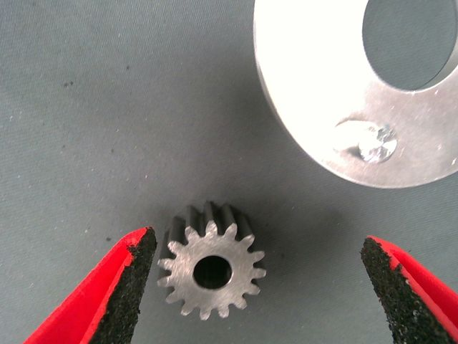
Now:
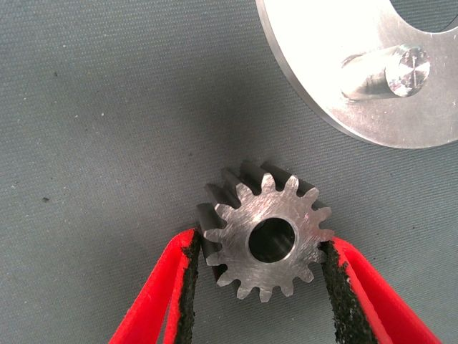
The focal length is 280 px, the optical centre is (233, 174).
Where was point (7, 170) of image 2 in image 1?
[83, 220]
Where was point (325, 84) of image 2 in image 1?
[320, 143]
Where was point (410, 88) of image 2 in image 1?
[379, 158]
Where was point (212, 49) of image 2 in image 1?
[227, 121]
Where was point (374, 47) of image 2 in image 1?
[361, 109]
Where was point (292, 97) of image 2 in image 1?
[294, 151]
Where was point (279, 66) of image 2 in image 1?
[282, 128]
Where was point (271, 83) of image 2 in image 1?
[276, 142]
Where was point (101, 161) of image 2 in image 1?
[147, 210]
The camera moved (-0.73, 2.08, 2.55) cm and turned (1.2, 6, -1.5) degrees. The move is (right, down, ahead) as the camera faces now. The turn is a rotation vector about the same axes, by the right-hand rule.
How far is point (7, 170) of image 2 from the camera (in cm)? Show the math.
Match in image 1: (83, 220)
Lens distortion: small
Without the rotation = (83, 220) rotated by (-1.2, -6, 1.5) degrees = (41, 225)
Parallax in y = 225 - 170 = 55 px
Pixels from centre = 225 - 174 = 51 px
Depth = (focal length · move down - pixels from centre · move ahead) / parallax = (280 · 2.08 - 51 · 2.55) / 55 = (582.4 - 130.05) / 55 = 452.35 / 55 = 8.2 cm
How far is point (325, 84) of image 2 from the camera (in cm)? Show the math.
Match in image 1: (320, 143)
Lens distortion: small
Without the rotation = (320, 143) rotated by (-1.2, -6, 1.5) degrees = (289, 152)
Parallax in y = 152 - 84 = 68 px
Pixels from centre = 152 - 174 = -22 px
Depth = (focal length · move down - pixels from centre · move ahead) / parallax = (280 · 2.08 - (-22) · 2.55) / 68 = (582.4 - (-56.1)) / 68 = 638.5 / 68 = 9.4 cm
